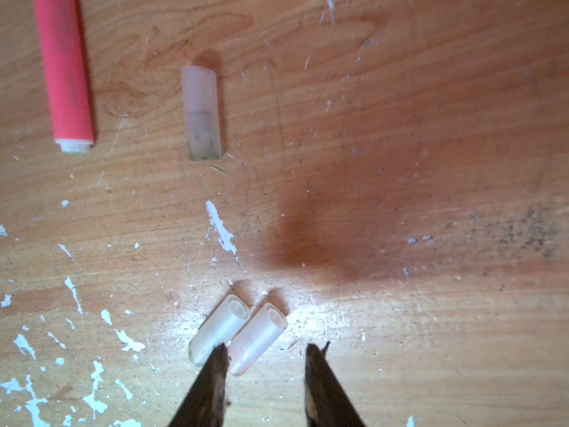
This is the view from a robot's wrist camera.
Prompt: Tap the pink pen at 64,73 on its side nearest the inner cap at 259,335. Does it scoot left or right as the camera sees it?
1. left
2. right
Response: 1

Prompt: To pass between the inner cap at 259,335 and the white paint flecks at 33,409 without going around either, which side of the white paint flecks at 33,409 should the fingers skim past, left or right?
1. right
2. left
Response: 1

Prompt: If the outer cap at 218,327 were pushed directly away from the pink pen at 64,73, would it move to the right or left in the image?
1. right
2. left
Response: 1

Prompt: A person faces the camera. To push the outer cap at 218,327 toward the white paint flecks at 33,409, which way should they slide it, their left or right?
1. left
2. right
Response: 2

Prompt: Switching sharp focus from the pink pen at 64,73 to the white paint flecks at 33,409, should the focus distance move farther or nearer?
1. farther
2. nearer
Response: 1

